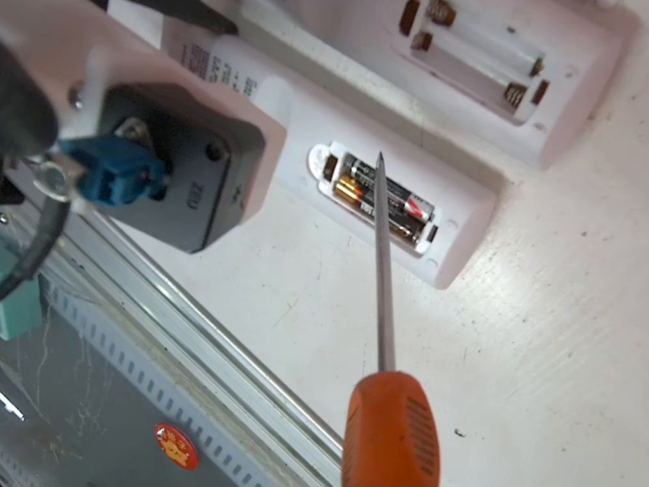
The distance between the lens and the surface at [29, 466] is 606 millimetres.
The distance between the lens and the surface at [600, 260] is 166 millimetres.
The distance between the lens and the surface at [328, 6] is 180 millimetres.
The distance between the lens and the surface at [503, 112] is 154 millimetres.
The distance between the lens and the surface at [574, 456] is 200 millimetres.
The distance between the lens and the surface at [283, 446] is 332 millimetres.
